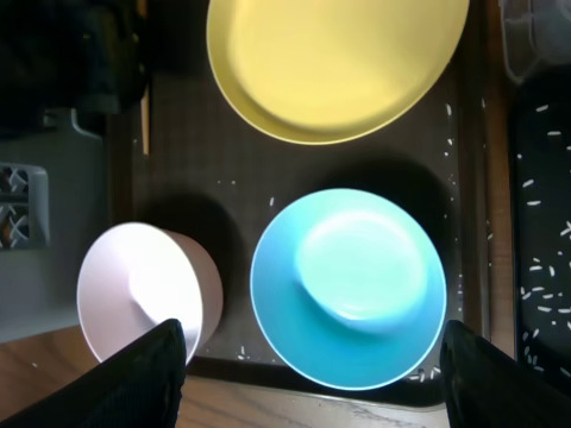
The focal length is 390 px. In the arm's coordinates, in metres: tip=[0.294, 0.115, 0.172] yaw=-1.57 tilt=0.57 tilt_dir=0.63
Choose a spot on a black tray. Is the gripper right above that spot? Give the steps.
Black tray: at (220, 176)
Spot straight below the gripper: (400, 270)
Offset right in the image ≈ -0.143 m
Offset up in the image ≈ 0.068 m
Image right, in the arm's axes = (cos(yaw), sin(yaw)) = (cos(-1.57), sin(-1.57)) = (0.001, -1.000)
Image up, in the arm's axes = (-sin(yaw), cos(yaw)) = (1.000, 0.001)
Move = offset right * image right + offset up * image up = -0.143 * (0.001, -1.000) + 0.068 * (1.000, 0.001) = (0.068, 0.143) m
Goal = tip + move = (0.294, 0.115) + (0.068, 0.143) = (0.362, 0.258) m
Distance to move = sqrt(0.068^2 + 0.143^2) = 0.158 m
Lined up (within 0.02 m)? 0.158 >= 0.02, so no
